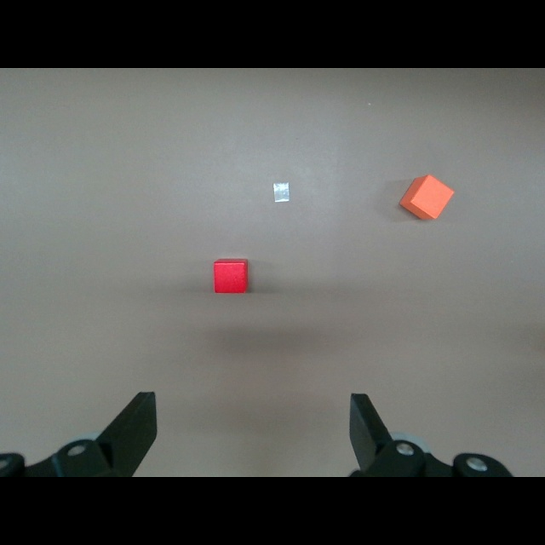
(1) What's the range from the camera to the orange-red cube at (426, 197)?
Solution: 49.7 cm
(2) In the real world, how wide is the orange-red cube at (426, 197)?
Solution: 6.2 cm
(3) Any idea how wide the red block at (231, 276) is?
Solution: 5.4 cm
